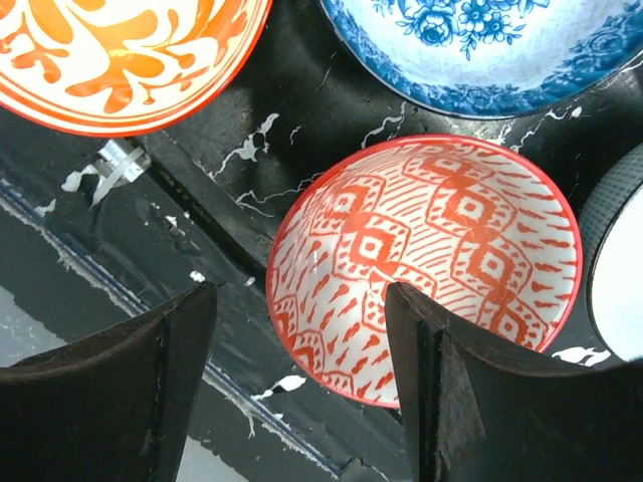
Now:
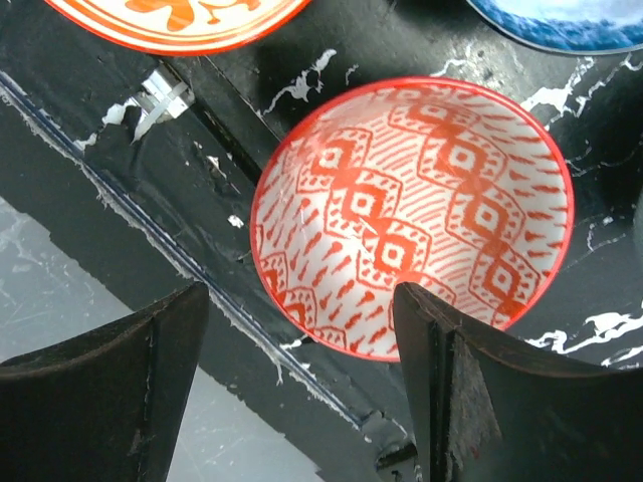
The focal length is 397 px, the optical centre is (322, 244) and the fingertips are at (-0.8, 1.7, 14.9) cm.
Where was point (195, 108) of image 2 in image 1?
[151, 171]
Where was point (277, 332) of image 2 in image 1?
[247, 384]
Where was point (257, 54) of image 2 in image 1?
[205, 121]
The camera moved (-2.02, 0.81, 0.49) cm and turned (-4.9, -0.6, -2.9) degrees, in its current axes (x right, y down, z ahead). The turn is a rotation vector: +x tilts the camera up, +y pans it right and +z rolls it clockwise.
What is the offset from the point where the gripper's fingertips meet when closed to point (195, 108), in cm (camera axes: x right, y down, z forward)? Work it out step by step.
Same point in image 1: (151, 171)
Lens distortion: small
Corrected for the turn = (151, 171) rotated by (4.9, 0.6, 2.9) degrees = (157, 127)
Disparity in x = 157 - 195 = -38 px
Pixels from centre = 157 - 322 = -165 px
Depth = (focal length * move right - pixels from centre * move ahead) / disparity = (397 * (-2.02) - (-165) * 0.49) / (-38) = (-801.94 - (-80.85)) / (-38) = -721.09 / (-38) = 19.0 cm
Right of the camera = (x - centre x) * depth / focal length = (195 - 322) * 19.0 / 397 = -6.1 cm
Down from the camera = (y - centre y) * depth / focal length = (108 - 244) * 19.0 / 397 = -6.5 cm
From the fingertips = (right, down, depth) - fingertips = (-6.1, -6.5, 19.0) - (-0.8, 1.7, 14.9) = (-5.3, -8.2, 4.1) cm
Between the fingers? no
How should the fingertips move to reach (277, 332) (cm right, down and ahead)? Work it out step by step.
Same point in image 1: (247, 384)
Lens distortion: small
Corrected for the turn = (247, 384) rotated by (4.9, 0.6, 2.9) degrees = (247, 343)
Disparity in x = 247 - 277 = -30 px
Pixels from centre = 247 - 322 = -75 px
Depth = (focal length * move right - pixels from centre * move ahead) / disparity = (397 * (-2.02) - (-75) * 0.49) / (-30) = (-801.94 - (-36.75)) / (-30) = -765.19 / (-30) = 25.5 cm
Right of the camera = (x - centre x) * depth / focal length = (277 - 322) * 25.5 / 397 = -2.9 cm
Down from the camera = (y - centre y) * depth / focal length = (332 - 244) * 25.5 / 397 = 5.7 cm
From the fingertips = (right, down, depth) - fingertips = (-2.9, 5.7, 25.5) - (-0.8, 1.7, 14.9) = (-2.1, 4.0, 10.6) cm
Between the fingers? no
